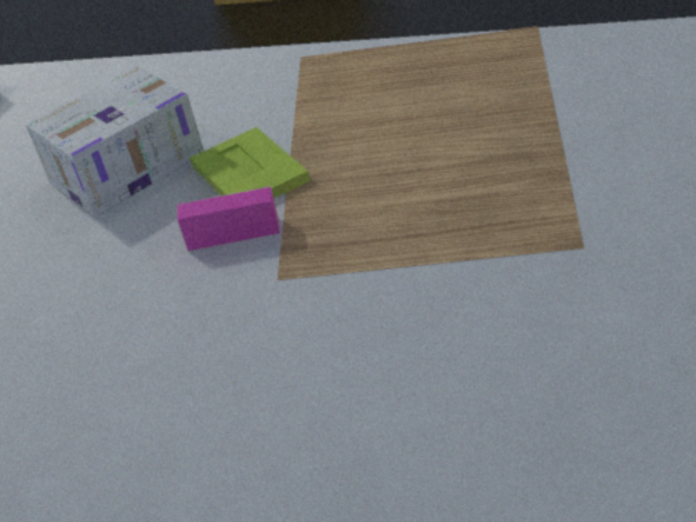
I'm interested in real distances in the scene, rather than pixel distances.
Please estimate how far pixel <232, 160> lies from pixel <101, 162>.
~12.2 cm
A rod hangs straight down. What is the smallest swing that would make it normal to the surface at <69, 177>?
~90°
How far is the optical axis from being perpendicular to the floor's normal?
~39°
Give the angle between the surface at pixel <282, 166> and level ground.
~0°
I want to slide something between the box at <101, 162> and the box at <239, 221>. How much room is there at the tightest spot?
~9.4 cm
